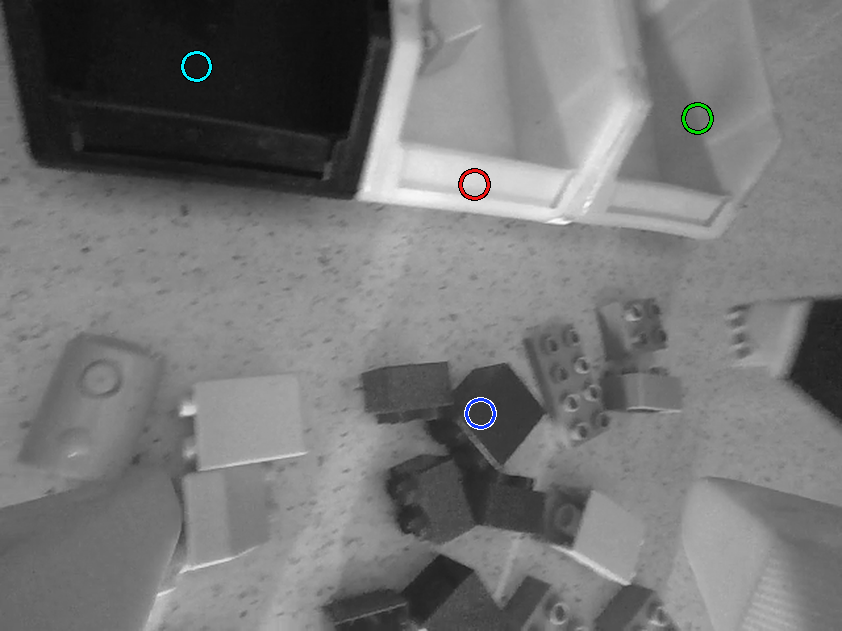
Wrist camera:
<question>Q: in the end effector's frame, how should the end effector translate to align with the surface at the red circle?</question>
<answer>right: 2.1 cm / up: 1.7 cm</answer>
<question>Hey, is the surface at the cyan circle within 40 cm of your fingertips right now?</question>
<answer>yes</answer>
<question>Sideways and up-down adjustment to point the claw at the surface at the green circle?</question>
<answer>right: 17.5 cm / up: 3.6 cm</answer>
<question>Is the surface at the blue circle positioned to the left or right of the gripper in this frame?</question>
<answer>right</answer>
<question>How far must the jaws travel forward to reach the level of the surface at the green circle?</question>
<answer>around 29.0 cm</answer>
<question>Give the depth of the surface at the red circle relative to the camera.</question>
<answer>around 24.4 cm</answer>
